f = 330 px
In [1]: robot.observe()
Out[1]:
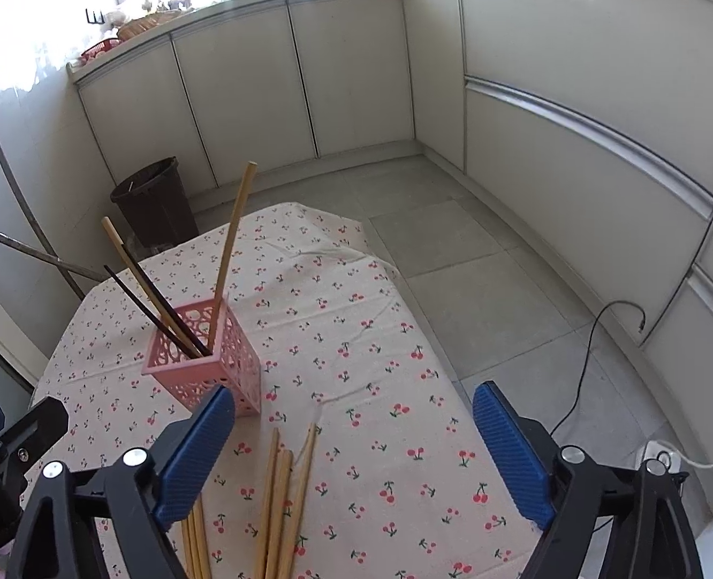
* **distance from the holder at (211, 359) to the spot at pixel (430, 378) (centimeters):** 19.8
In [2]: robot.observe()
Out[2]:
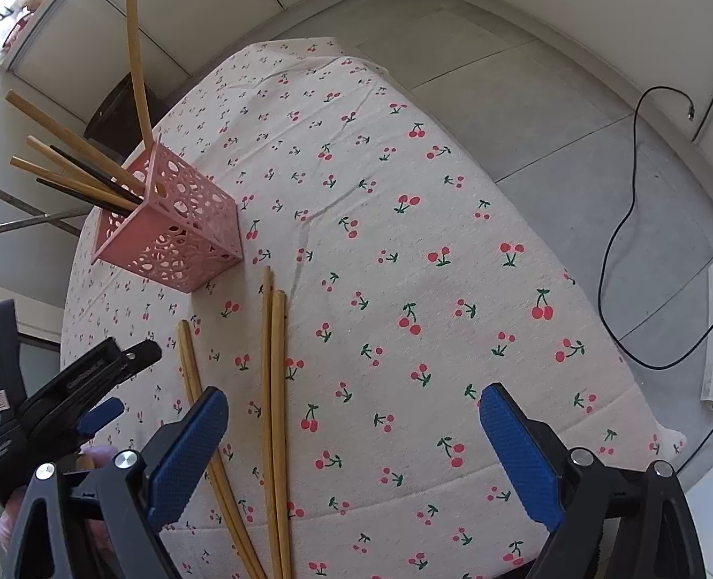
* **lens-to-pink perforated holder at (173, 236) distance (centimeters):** 19.8
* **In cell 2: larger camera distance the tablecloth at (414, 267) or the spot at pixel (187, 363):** spot at pixel (187, 363)
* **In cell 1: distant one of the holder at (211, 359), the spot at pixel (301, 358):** spot at pixel (301, 358)
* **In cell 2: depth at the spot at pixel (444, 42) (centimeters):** 60.9
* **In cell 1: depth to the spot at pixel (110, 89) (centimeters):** 75.1
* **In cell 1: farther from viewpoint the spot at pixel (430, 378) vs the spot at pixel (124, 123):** spot at pixel (124, 123)
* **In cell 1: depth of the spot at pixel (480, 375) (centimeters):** 57.4
